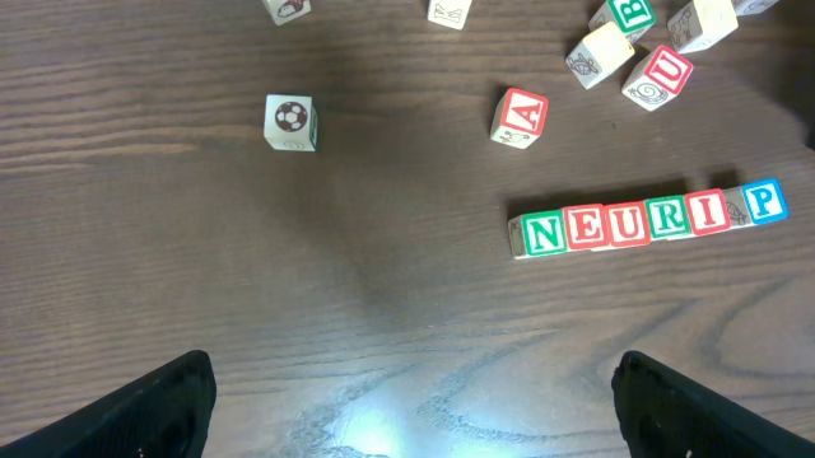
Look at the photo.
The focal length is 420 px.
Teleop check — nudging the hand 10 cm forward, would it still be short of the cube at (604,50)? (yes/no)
Yes
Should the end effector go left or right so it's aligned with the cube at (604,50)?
right
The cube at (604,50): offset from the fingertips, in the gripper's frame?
13.8 cm to the right, 5.8 cm up and 25.1 cm forward
